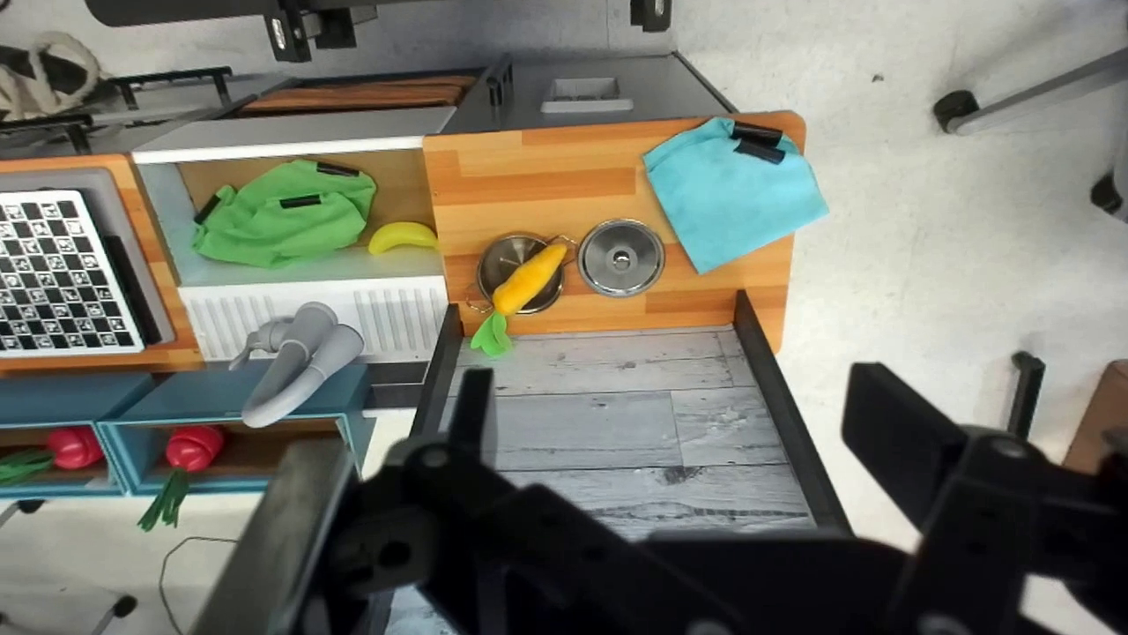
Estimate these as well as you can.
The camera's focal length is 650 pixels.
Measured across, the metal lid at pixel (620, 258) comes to 9.6cm.
